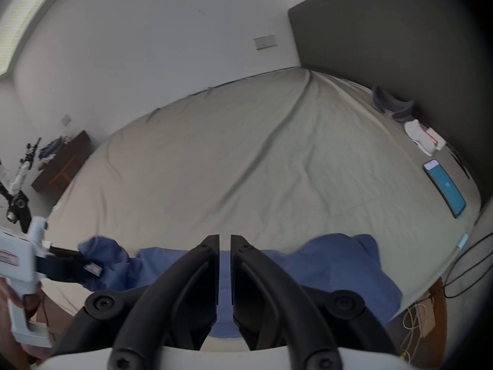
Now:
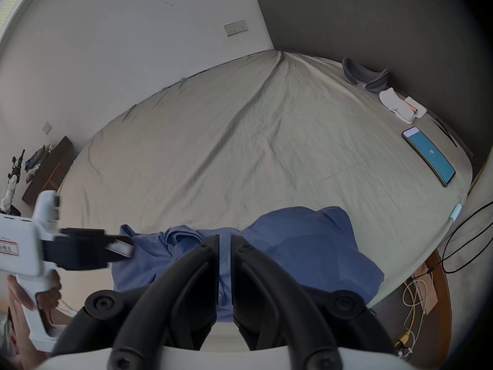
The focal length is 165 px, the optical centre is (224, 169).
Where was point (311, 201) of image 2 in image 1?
[344, 228]
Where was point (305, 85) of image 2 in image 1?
[336, 109]
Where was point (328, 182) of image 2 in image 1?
[359, 210]
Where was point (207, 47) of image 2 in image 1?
[236, 59]
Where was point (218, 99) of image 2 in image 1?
[249, 114]
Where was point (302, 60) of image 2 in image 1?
[331, 82]
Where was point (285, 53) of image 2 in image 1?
[313, 73]
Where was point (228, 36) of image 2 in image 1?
[257, 50]
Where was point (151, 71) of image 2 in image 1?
[178, 77]
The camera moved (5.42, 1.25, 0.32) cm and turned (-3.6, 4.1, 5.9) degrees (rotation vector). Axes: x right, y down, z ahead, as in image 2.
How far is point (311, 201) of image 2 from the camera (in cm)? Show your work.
Match in image 1: (344, 228)
Lens distortion: too large to triangulate
Estimated depth ≈ 23.1 cm
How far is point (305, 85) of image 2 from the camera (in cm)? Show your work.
Match in image 1: (336, 109)
Lens distortion: too large to triangulate
Estimated depth ≈ 47.6 cm
